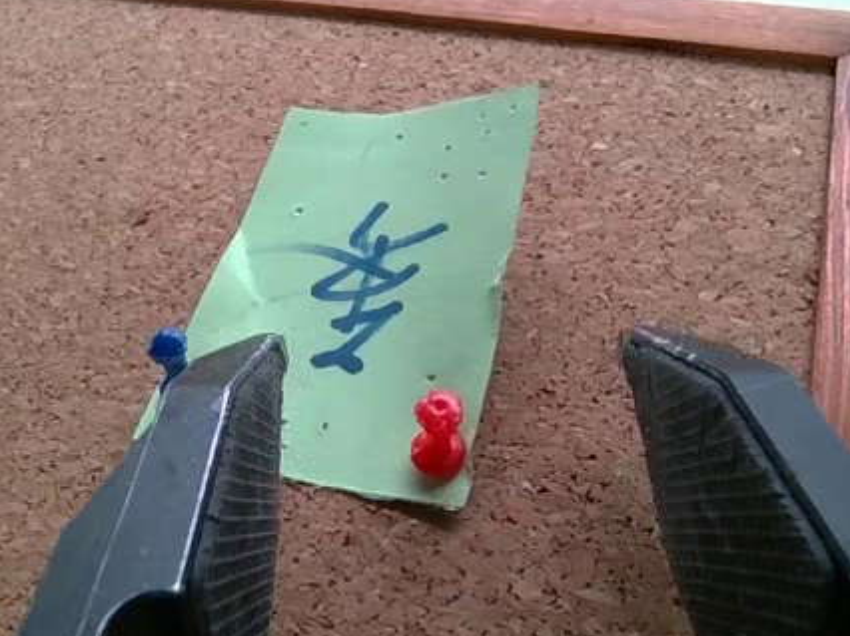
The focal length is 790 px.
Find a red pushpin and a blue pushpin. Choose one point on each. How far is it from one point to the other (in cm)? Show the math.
Red pushpin: at (439, 433), depth ≈ 10.5 cm
Blue pushpin: at (168, 345), depth ≈ 11.3 cm
Gap in the image plane ≈ 4.0 cm
Depth gap = 11.3 − 10.5 = 0.8 cm
Straight-line distance = √(gap in the image plane² + depth gap²) = √(4.0² + 0.8²) = 4.1 cm
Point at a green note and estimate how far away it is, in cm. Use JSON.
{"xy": [380, 296], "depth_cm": 12.8}
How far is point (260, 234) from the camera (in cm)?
14.3
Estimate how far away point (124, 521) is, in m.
0.06
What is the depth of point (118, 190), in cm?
15.6
